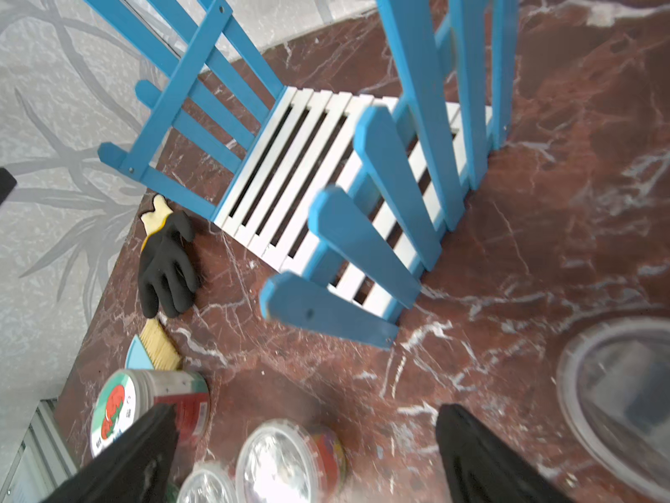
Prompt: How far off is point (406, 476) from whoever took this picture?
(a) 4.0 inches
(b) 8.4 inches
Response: (b)

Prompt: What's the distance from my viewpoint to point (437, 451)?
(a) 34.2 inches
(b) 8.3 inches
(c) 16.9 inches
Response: (b)

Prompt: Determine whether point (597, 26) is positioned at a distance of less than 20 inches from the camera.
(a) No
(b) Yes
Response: (b)

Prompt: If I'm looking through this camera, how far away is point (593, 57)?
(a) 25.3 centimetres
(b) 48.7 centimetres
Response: (a)

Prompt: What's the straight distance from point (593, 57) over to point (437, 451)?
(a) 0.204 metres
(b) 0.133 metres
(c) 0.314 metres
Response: (c)

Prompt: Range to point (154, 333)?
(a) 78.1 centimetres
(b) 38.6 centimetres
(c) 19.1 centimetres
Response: (b)

